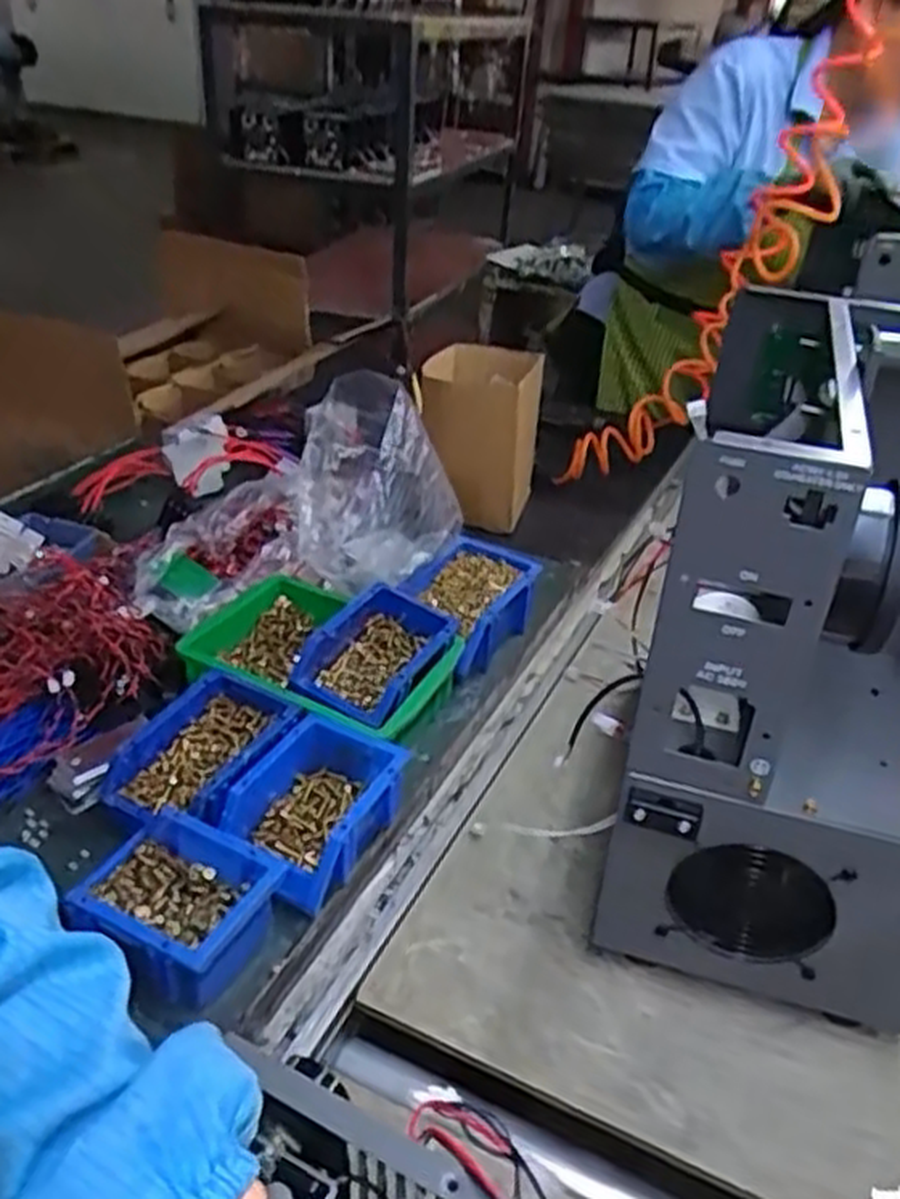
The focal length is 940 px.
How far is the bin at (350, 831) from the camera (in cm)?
79.5
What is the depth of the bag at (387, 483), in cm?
99.0
